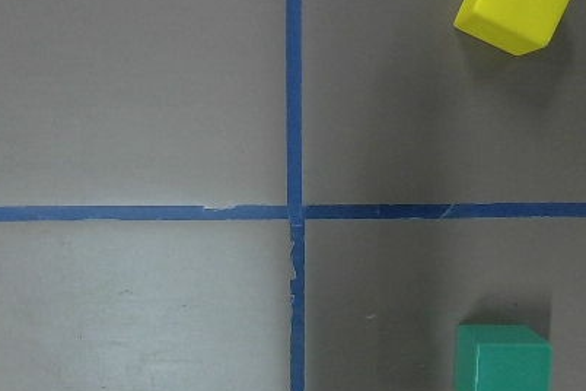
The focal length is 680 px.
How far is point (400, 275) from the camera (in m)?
0.467
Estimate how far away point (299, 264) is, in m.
0.465
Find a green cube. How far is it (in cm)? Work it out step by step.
Position in the image: (503, 361)
Opposite edges: (455, 369), (549, 372)
Size in pixels = √((549 − 455)² + (372 − 369)²) = 94 px
Actual size ≈ 6.2 cm
Distance from the camera = focal length × actual size ÷ size in pixels = 680 × 6.2 ÷ 94 = 44.9 cm
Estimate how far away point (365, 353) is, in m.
0.477
